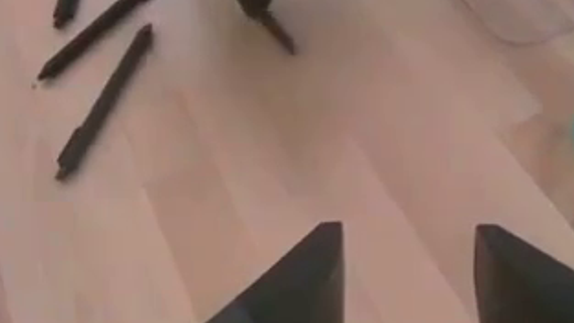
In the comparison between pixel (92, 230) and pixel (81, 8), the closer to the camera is pixel (92, 230).
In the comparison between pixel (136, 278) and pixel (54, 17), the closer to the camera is pixel (136, 278).
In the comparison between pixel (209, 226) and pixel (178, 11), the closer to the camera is pixel (209, 226).
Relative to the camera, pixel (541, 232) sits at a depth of 37.3 cm.
